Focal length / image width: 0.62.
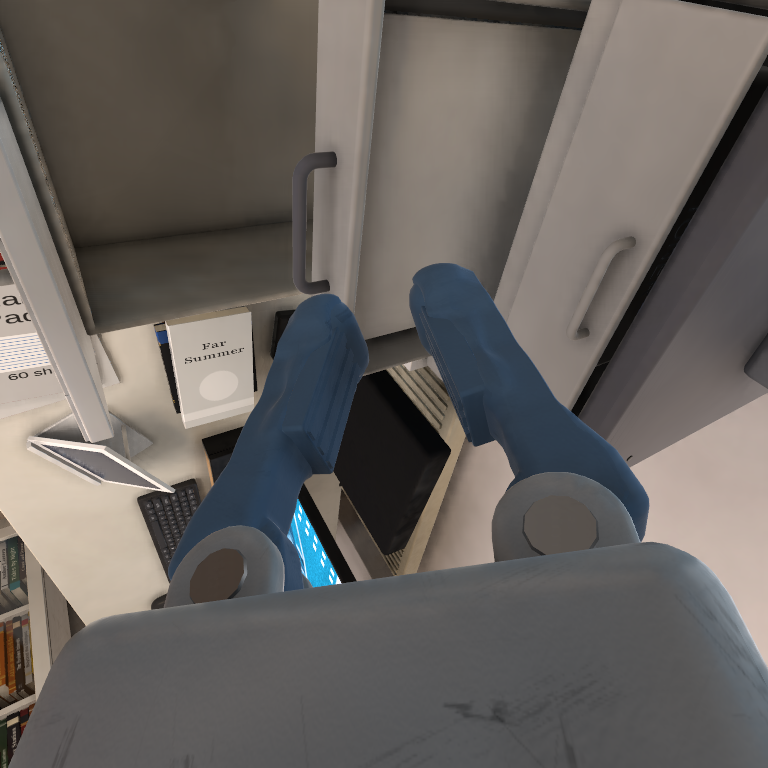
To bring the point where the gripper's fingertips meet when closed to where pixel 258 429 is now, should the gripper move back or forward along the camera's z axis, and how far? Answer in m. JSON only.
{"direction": "back", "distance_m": 0.026}

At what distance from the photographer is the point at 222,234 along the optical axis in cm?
57.6

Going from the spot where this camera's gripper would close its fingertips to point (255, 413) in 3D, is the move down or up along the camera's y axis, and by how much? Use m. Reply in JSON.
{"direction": "down", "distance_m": 0.023}

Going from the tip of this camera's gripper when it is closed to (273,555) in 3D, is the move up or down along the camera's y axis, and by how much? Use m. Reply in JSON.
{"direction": "down", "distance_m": 0.043}

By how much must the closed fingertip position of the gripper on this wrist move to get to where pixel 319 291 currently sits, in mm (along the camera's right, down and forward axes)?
(-43, -43, 193)

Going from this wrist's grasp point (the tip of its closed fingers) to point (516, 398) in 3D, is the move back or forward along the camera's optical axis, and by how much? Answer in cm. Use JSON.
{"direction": "back", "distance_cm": 3.9}

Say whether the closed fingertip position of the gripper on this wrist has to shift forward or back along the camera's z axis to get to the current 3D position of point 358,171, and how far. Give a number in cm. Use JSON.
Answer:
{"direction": "forward", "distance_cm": 12.9}

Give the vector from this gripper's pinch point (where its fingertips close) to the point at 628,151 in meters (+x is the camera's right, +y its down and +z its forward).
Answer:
(0.124, -0.102, 0.124)

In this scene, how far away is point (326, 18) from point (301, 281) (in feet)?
0.440

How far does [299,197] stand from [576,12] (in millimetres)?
220

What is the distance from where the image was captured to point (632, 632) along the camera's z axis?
0.131 ft

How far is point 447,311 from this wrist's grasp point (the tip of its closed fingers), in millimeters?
24

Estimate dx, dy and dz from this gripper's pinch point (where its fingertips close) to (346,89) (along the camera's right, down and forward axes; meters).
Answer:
(-0.019, -0.127, 0.114)

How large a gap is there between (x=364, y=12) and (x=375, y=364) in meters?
0.228

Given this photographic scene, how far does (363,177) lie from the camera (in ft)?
0.833

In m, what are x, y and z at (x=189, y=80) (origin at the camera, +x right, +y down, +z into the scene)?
(-0.190, -0.296, 0.472)

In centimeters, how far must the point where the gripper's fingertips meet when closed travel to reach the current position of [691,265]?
20.2

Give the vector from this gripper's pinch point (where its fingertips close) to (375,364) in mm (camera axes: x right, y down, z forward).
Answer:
(-8, 1, 263)

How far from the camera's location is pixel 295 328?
0.365ft

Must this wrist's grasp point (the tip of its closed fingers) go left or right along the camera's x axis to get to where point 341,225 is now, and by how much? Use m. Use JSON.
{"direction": "left", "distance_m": 0.025}
